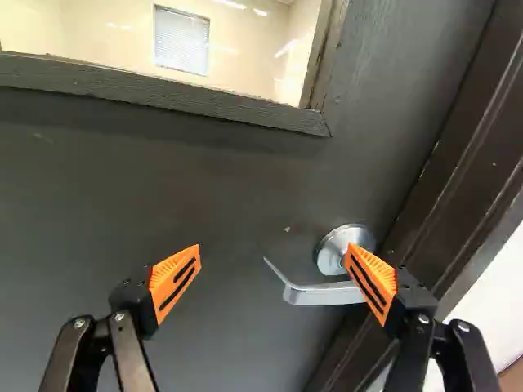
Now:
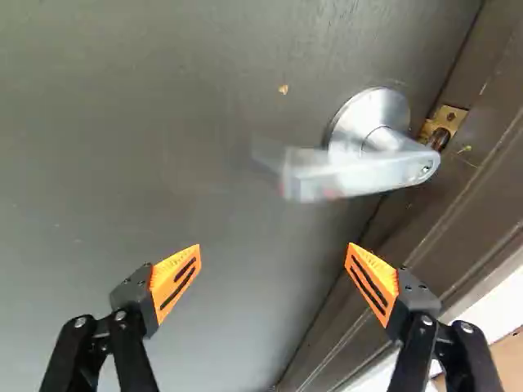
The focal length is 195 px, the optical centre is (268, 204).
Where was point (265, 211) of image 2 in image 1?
[267, 285]
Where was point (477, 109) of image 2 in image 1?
[395, 229]
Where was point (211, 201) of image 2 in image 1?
[234, 281]
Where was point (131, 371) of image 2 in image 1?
on the gripper
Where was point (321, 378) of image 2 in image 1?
out of view
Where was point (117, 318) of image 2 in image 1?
on the gripper
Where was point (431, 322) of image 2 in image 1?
on the gripper
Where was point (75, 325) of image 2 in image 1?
on the gripper
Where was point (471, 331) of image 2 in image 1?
on the gripper
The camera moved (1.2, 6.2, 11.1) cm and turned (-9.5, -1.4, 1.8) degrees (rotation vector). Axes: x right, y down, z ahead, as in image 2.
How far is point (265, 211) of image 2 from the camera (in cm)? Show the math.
In image 1: (267, 285)
Lens distortion: small
With the camera's turn undone = (267, 285) rotated by (9.5, 1.4, -1.8) degrees = (274, 249)
Disparity in y = 249 - 211 = 38 px
Pixels from centre = 249 - 204 = 45 px
Depth = (focal length * move down - pixels from centre * move ahead) / disparity = (195 * 6.2 - 45 * 11.1) / 38 = (1209 - 499.5) / 38 = 709.5 / 38 = 18.7 cm
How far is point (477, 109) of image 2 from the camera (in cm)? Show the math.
In image 1: (395, 229)
Lens distortion: too large to triangulate
Depth by eye ~ 15.2 cm
